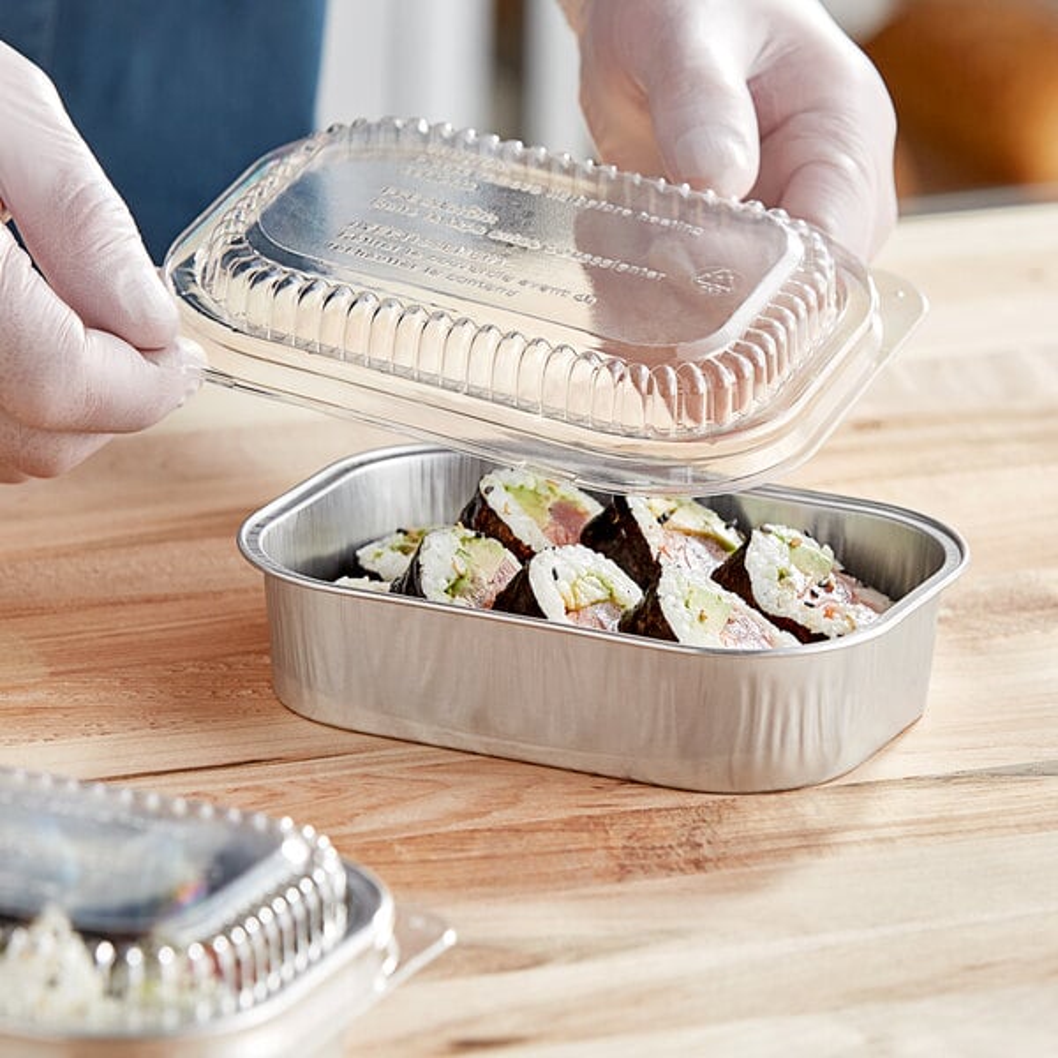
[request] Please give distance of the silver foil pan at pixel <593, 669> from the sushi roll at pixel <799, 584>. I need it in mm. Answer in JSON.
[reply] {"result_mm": 61}
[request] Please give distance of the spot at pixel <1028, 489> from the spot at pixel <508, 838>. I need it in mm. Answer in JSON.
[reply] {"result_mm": 237}
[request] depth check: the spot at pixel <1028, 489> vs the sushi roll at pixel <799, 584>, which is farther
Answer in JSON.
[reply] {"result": "spot at pixel <1028, 489>"}
